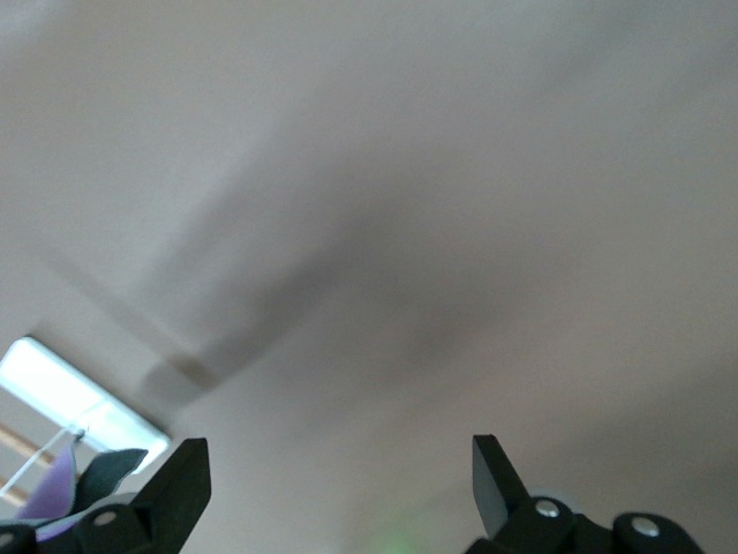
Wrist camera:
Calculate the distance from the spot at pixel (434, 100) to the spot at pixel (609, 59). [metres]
~0.14 m.
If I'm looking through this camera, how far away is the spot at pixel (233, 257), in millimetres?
~476 mm.
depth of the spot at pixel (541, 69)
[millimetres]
~360 mm.
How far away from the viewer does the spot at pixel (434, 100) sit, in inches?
~15 in.
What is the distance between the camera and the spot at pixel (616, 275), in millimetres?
~426 mm.
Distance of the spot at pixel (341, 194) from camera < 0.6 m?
Yes.
